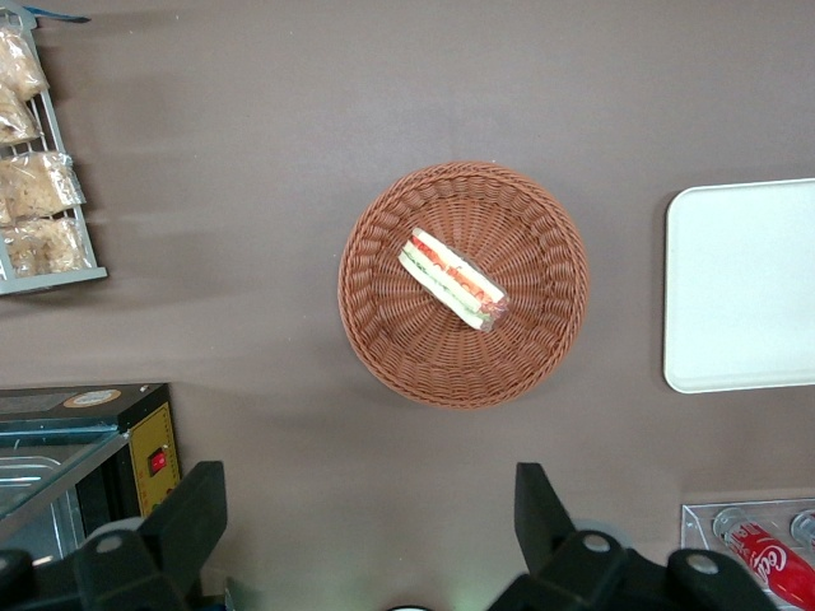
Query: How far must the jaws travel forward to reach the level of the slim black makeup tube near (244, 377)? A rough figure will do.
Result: can't see any slim black makeup tube
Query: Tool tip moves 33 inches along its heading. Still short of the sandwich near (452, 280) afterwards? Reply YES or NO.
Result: NO
